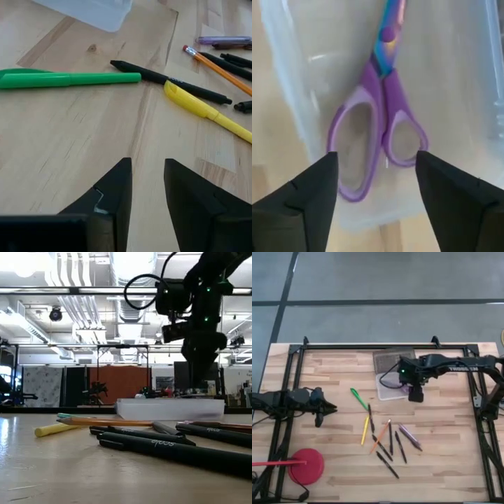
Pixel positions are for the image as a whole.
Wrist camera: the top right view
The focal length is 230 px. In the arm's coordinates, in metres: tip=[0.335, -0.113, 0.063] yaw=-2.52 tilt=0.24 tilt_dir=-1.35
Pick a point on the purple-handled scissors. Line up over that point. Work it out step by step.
Purple-handled scissors: pixel (379, 119)
Going straight down, the gripper lands at: (366, 137)
Gap right in the picture ≈ 0.009 m
Gap up in the picture ≈ 0.014 m
Picture right, in the arm's axes = (cos(yaw), sin(yaw)) = (cos(-2.52), sin(-2.52)) = (-0.813, -0.582)
Picture up, in the arm's axes = (-sin(yaw), cos(yaw)) = (0.582, -0.813)
Move = gap right × picture right + gap up × picture up = 0.009 × (-0.813, -0.582) + 0.014 × (0.582, -0.813) = (0.001, -0.017) m
Target = tip + move = (0.335, -0.113) + (0.001, -0.017) = (0.336, -0.130) m
Distance to move = √(0.001² + (-0.017)²) = 0.017 m
Lined up already (within 0.02 m)? 0.017 < 0.02, so yes
